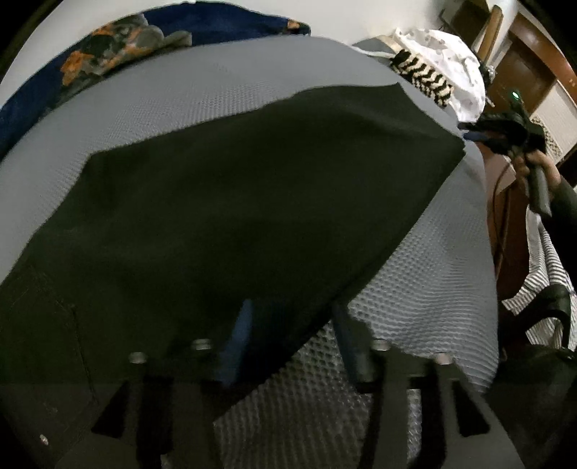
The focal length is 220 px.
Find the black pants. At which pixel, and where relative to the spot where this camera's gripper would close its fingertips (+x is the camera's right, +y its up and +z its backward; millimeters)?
(234,202), offset (-37, 63, -20)

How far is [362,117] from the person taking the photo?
21.8cm

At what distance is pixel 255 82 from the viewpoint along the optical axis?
251 mm

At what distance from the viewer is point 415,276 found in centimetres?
16.3

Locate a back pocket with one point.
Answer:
(40, 324)

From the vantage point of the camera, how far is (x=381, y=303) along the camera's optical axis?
0.147 m

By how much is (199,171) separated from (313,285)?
117mm

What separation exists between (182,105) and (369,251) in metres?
0.254

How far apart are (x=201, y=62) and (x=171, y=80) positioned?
0.080m

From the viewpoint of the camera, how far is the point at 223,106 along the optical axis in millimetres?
213

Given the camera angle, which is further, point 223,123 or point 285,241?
point 223,123

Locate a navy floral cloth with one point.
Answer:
[119, 53]

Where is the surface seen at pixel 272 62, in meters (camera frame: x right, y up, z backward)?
(-0.029, 0.314, -0.296)

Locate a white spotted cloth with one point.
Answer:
(443,53)

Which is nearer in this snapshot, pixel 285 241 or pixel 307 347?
pixel 307 347

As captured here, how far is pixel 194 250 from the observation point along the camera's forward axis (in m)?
0.129

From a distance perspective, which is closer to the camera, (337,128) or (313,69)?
(337,128)

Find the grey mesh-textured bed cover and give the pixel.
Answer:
(432,288)

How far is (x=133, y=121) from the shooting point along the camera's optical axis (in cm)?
18.5

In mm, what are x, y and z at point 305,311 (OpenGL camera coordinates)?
(10, -40, -128)

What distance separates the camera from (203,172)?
156mm

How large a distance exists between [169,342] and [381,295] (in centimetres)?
14.4
